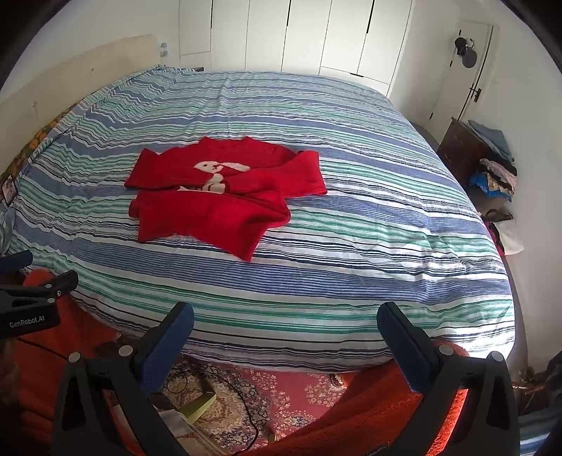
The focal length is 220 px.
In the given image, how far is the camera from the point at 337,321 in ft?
0.969

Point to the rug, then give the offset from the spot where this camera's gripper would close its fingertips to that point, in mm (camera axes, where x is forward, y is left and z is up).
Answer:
(281,389), offset (479, 5, -470)

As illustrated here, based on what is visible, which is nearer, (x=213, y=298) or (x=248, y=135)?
(x=213, y=298)

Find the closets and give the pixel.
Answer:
[315,35]

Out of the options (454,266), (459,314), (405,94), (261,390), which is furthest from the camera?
(405,94)

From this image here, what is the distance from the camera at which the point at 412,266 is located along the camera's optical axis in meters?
0.378

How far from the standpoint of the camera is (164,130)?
0.655 m

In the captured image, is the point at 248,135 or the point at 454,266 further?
the point at 248,135

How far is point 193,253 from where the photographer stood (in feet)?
1.171

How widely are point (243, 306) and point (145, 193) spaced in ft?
1.226

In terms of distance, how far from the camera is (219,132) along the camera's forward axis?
0.647m

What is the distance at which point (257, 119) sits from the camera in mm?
715

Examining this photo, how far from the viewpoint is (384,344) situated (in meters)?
0.273

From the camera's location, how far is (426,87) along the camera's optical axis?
1.947 meters

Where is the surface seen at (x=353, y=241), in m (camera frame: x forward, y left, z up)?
(0.405, -0.138, -0.005)

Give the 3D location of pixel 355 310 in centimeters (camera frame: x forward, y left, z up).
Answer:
(30.9, -11.2, -11.0)

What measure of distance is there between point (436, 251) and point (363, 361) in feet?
1.020

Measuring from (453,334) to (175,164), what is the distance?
733 mm

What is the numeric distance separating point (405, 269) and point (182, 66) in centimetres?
279.9
